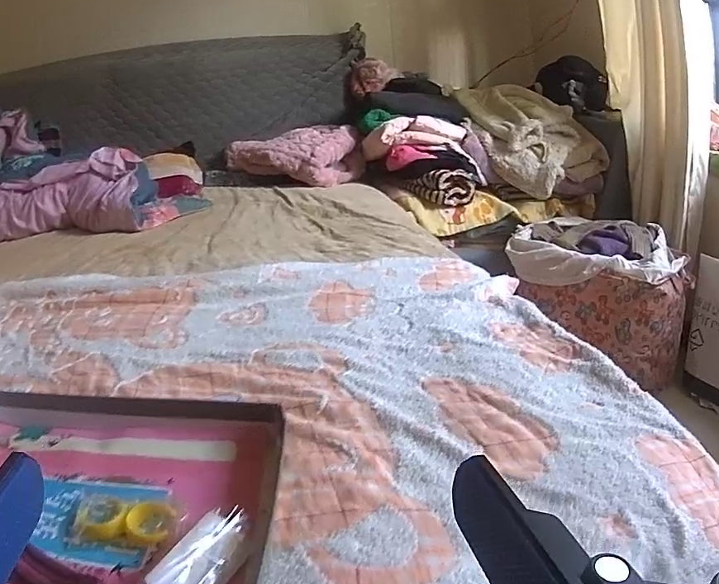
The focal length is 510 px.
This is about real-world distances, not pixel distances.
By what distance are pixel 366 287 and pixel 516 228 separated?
101.8cm

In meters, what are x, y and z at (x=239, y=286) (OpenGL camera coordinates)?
(-0.183, 0.009, -0.762)

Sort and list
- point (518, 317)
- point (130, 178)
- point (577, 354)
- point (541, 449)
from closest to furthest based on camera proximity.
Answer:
point (541, 449) < point (577, 354) < point (518, 317) < point (130, 178)

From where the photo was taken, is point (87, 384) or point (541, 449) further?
point (87, 384)

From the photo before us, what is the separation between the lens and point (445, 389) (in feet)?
1.643

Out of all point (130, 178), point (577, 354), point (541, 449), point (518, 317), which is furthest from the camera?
point (130, 178)

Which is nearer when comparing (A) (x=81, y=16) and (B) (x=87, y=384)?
(B) (x=87, y=384)

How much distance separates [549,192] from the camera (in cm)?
160.0

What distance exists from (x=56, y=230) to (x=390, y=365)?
114.9cm

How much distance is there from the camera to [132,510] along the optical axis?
0.972ft

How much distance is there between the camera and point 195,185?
1718 millimetres

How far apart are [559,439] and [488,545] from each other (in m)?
0.364

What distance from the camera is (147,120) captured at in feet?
6.102

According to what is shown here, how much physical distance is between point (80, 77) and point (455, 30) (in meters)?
1.739

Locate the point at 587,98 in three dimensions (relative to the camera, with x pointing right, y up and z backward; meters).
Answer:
(0.945, 0.761, -1.789)

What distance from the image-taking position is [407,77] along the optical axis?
1.948 m

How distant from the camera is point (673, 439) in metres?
0.392

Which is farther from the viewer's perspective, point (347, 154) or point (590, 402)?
point (347, 154)

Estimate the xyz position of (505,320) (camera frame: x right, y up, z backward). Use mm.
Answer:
(197, -35, -663)

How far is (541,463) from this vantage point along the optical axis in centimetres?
38.4

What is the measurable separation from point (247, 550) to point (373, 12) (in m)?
2.355

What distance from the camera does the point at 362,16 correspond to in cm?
211.8

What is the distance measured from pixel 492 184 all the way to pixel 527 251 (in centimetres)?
36.6
